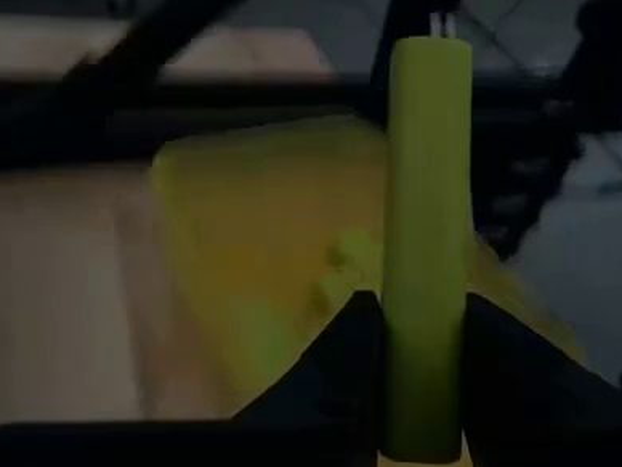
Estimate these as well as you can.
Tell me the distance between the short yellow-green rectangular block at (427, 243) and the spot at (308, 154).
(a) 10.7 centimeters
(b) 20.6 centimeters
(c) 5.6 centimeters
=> (b) 20.6 centimeters
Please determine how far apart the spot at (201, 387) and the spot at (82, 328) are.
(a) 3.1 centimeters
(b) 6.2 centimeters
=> (b) 6.2 centimeters
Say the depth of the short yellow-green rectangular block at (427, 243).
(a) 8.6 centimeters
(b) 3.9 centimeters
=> (a) 8.6 centimeters
